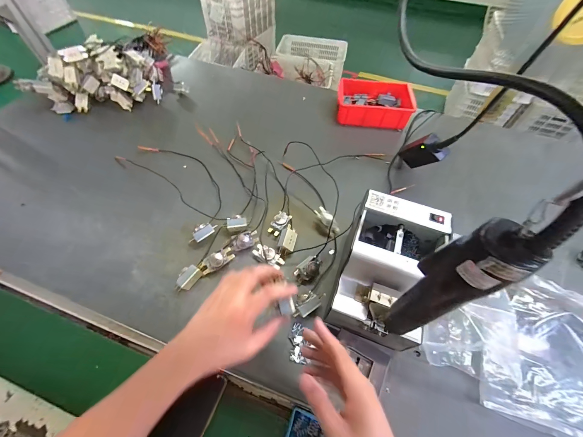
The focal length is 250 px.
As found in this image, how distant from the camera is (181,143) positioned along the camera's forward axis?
0.677 m

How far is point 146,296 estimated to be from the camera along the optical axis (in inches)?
16.86

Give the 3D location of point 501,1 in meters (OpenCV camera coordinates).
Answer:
(0.753, -0.778, 0.901)

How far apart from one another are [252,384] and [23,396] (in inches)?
13.16

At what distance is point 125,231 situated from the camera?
0.493m

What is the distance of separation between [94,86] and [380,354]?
3.005 feet

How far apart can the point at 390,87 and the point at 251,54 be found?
1.641 metres

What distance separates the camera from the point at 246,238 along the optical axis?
47.4 cm

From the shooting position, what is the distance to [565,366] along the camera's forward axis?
38.3cm

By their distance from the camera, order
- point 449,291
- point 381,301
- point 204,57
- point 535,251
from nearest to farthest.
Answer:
point 535,251, point 449,291, point 381,301, point 204,57

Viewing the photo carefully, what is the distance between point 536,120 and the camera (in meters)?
1.486

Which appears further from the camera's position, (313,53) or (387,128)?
(313,53)

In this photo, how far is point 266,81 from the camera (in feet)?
2.635

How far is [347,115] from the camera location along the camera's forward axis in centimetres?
68.0

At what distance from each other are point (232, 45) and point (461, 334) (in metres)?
2.182

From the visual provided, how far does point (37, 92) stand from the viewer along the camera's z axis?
0.661m

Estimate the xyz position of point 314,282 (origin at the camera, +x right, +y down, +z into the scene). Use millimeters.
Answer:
(41, 114, 448)

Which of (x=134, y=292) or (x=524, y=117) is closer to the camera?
(x=134, y=292)

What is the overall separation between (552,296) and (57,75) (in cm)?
115.4

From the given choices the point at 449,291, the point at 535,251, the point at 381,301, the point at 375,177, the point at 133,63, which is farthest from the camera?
the point at 133,63

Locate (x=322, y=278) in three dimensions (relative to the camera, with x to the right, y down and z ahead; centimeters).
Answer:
(5.6, 10.8, 45.4)

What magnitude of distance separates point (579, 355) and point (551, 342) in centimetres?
3.2

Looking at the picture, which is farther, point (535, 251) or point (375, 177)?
point (375, 177)
